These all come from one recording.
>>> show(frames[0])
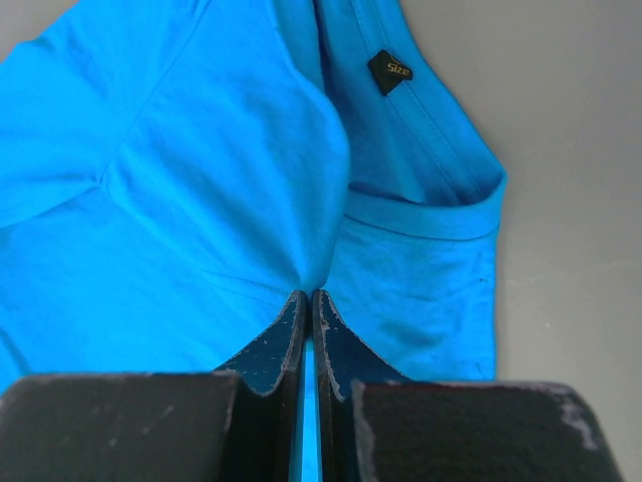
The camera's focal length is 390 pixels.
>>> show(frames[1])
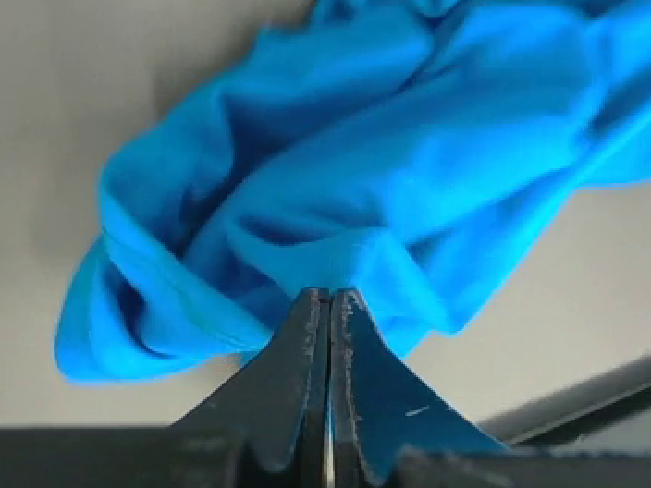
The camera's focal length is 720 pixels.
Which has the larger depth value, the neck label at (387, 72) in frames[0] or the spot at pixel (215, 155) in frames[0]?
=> The spot at pixel (215, 155) in frames[0]
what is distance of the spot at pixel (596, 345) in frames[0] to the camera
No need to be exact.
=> 18 centimetres
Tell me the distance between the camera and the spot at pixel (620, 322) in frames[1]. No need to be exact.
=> 42 centimetres
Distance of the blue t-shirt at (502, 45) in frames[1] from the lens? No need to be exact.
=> 28 centimetres
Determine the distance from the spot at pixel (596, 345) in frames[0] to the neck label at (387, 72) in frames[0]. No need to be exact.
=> 16 centimetres
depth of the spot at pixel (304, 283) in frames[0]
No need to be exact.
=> 16 centimetres
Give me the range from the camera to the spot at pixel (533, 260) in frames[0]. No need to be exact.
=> 19 centimetres
